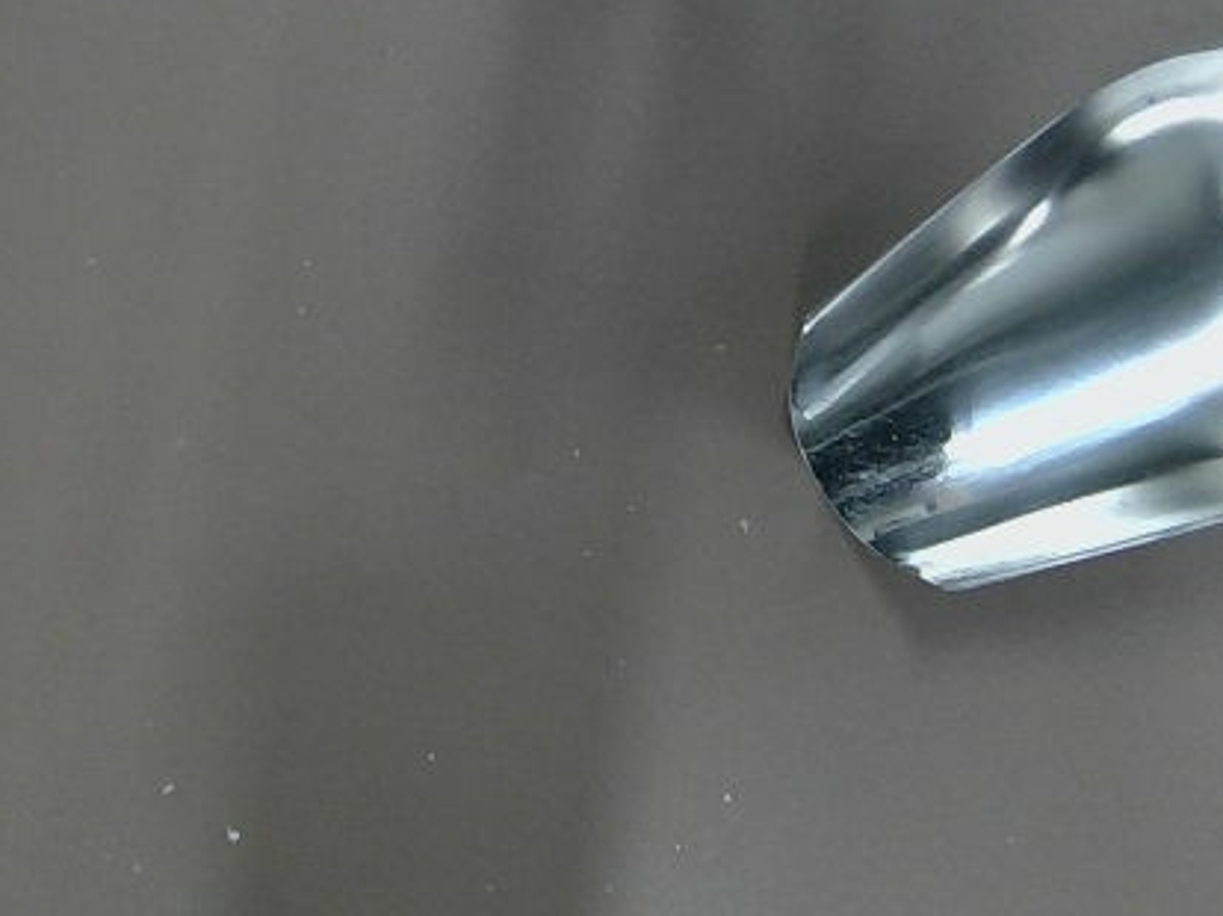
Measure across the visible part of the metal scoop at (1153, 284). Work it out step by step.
Actual size ≈ 9.6 cm
Edges: (1098, 92), (1220, 518)
Apparent size = sqrt((1220 - 1098)^2 + (518 - 92)^2) = 443 px
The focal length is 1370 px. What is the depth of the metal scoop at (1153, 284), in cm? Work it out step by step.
Distance from the camera = focal length * actual size / apparent size = 1370 * 9.6 / 443 = 29.7 cm
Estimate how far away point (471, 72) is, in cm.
34.6
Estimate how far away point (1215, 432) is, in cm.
29.8
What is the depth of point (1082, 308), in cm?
30.6
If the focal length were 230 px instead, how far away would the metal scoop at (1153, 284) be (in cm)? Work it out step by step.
Distance from the camera = focal length * actual size / apparent size = 230 * 9.6 / 443 = 5.0 cm
